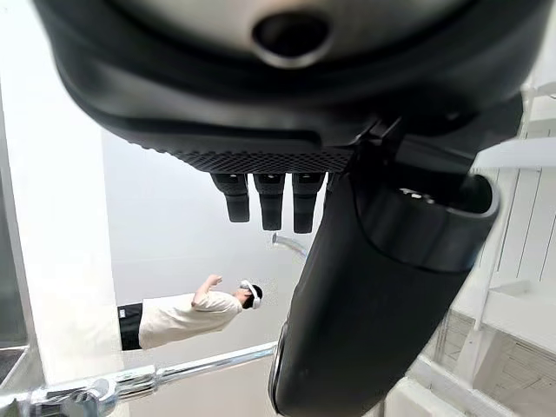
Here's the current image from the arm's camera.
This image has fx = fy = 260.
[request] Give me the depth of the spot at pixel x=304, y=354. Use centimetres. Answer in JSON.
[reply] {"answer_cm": 7.4}
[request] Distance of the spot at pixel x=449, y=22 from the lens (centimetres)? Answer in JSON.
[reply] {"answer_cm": 3.9}
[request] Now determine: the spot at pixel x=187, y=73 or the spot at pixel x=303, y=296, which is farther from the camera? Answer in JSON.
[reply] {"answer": "spot at pixel x=303, y=296"}
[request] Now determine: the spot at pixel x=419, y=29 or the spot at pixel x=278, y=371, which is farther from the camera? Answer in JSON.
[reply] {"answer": "spot at pixel x=278, y=371"}
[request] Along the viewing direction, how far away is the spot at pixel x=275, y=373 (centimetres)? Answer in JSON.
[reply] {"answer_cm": 9.5}
